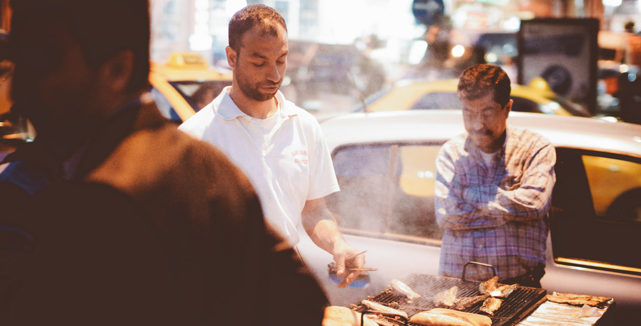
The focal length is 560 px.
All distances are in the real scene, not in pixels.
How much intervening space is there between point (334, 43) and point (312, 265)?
1025cm

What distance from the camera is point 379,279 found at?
119 inches

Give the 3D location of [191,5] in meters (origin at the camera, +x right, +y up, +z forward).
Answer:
(-1.95, 2.38, 8.41)

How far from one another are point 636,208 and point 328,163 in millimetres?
2359

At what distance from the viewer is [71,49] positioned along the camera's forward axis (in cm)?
90

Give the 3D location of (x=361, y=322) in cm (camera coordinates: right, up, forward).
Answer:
(13, -50, 175)

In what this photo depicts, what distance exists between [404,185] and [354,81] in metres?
1.06

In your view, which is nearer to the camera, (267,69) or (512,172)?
(267,69)

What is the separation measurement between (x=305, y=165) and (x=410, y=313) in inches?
27.7

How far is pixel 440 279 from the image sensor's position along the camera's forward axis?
99.5 inches

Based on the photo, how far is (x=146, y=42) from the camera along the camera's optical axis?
97cm

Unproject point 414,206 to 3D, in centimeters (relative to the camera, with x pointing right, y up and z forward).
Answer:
(59, -27, 348)

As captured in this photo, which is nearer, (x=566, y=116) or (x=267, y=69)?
(x=267, y=69)

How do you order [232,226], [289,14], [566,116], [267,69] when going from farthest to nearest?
[289,14] > [566,116] > [267,69] > [232,226]

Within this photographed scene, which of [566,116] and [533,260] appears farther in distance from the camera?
[566,116]

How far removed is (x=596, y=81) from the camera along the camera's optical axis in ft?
28.1

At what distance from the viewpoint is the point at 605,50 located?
1695cm

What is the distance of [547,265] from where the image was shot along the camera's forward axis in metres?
2.86

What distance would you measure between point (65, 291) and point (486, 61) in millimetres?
11457

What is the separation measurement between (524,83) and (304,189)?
7.56m

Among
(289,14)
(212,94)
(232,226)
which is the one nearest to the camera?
(232,226)

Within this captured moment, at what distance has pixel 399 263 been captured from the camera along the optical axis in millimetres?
3041

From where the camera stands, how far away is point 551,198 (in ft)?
9.57
